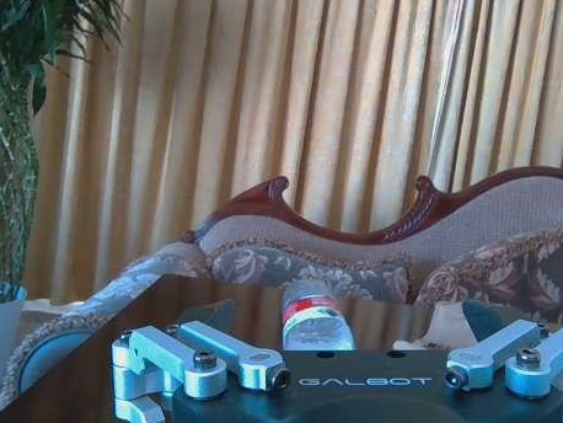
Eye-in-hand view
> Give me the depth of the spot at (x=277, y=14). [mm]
2317 mm
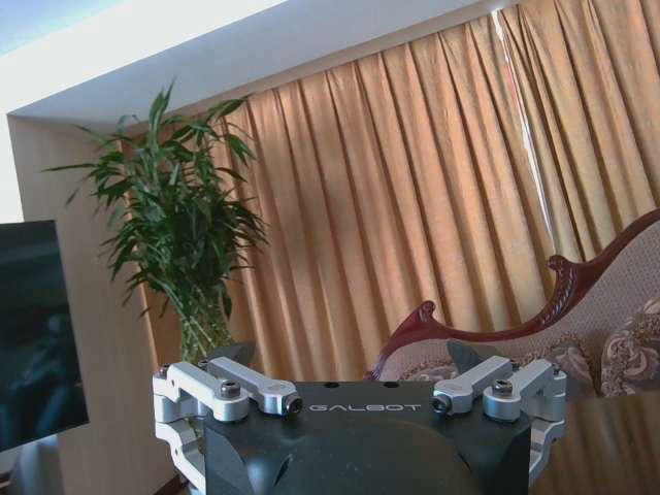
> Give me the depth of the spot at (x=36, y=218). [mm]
2080 mm
